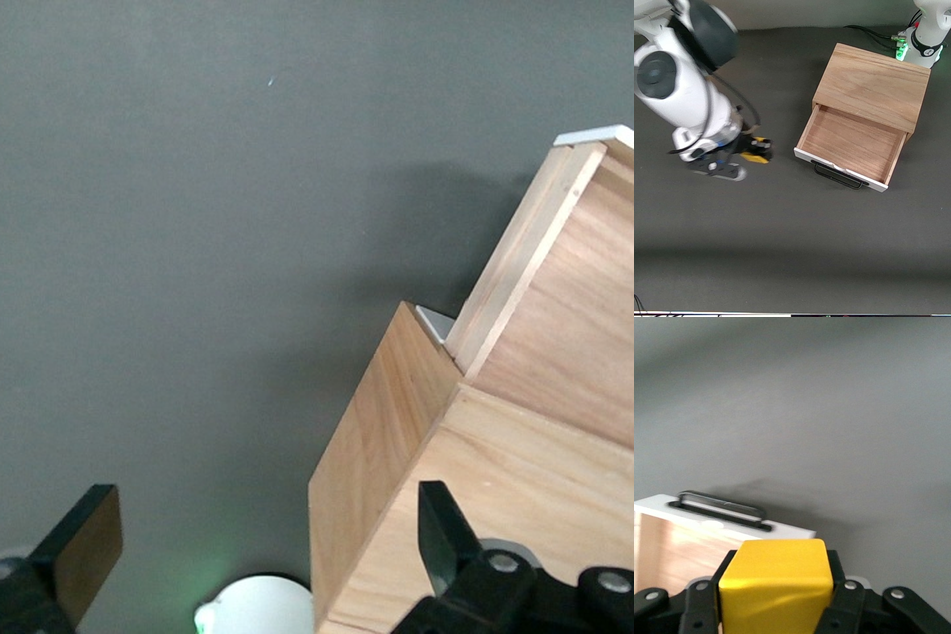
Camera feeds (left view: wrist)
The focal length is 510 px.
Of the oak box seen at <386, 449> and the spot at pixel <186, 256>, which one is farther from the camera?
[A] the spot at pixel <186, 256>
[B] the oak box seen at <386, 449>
[A]
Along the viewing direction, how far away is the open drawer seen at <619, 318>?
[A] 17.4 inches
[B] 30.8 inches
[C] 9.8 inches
[A]
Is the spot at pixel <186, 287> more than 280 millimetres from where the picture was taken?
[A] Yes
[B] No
[A]
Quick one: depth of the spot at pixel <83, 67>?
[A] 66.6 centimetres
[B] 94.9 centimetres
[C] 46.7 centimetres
[C]
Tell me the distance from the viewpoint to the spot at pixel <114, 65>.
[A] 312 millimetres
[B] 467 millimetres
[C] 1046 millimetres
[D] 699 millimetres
[B]
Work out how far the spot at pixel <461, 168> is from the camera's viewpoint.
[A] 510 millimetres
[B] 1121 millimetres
[A]
